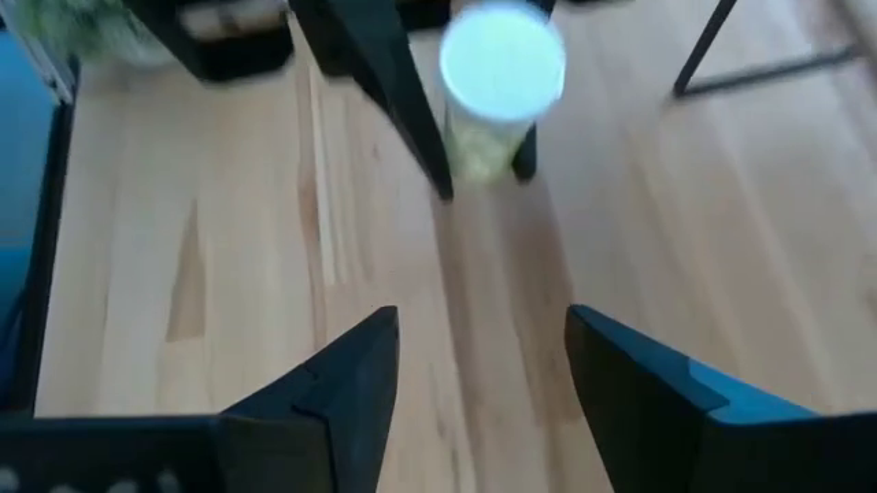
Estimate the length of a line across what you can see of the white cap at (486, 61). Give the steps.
Real size ≈ 2.4 cm
Endpoints: (440, 61), (565, 61)
Size in pixels = 565 − 440 = 125 px
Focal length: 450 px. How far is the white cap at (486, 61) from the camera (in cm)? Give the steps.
Depth = focal length × real size ÷ size in pixels = 450 × 2.4 ÷ 125 = 8.6 cm
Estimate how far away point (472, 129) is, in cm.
9.7
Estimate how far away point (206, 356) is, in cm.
32.2
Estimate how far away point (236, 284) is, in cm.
33.7
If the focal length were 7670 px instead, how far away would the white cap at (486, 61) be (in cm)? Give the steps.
Depth = focal length × real size ÷ size in pixels = 7670 × 2.4 ÷ 125 = 147.3 cm
